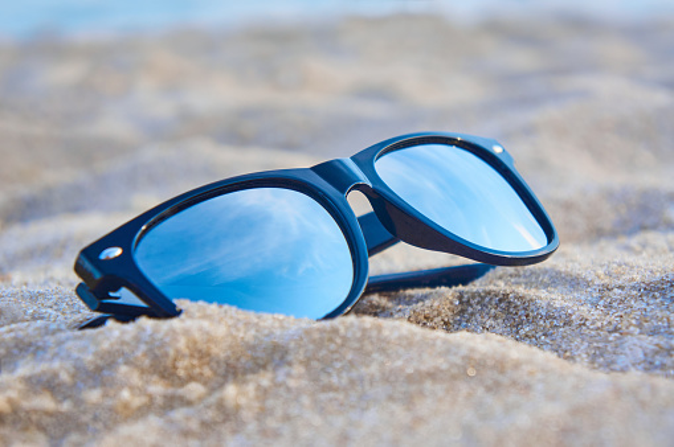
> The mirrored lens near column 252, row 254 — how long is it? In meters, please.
0.052
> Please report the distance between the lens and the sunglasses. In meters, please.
0.223
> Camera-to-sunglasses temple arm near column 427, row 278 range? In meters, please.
0.255
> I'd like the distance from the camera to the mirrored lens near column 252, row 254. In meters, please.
0.218
